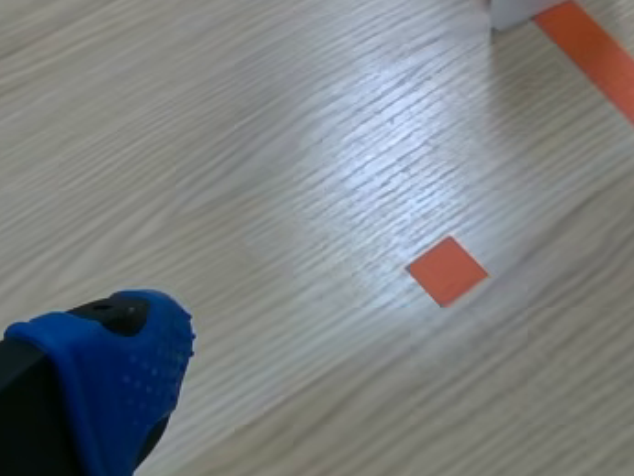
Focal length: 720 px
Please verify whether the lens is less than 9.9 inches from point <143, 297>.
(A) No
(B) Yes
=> B
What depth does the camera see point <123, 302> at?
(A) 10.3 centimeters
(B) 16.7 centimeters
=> A
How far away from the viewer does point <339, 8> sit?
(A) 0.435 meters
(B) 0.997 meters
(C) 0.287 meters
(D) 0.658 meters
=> C
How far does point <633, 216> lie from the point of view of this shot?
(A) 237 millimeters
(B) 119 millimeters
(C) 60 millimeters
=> A
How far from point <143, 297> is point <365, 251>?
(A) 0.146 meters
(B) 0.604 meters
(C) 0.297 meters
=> A
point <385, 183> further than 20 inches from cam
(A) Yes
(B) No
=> B
